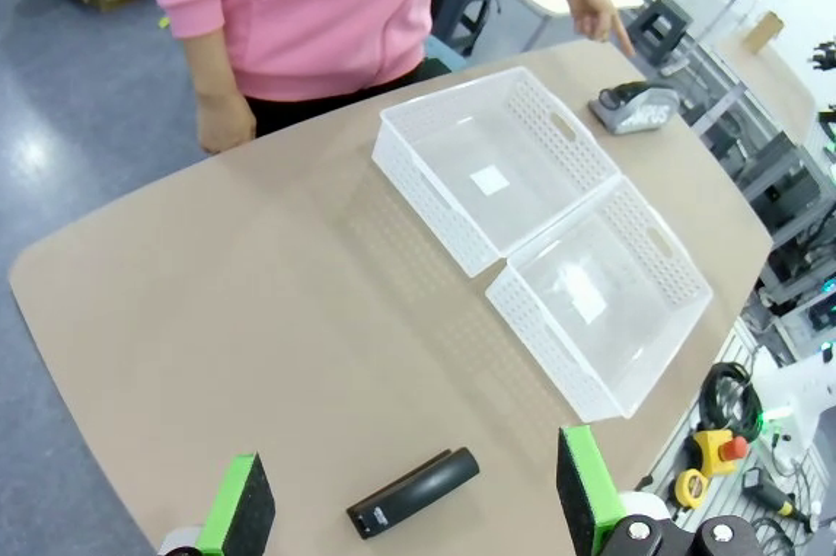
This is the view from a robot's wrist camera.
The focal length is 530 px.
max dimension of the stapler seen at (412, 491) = 12.1 cm
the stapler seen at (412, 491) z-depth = 43.6 cm
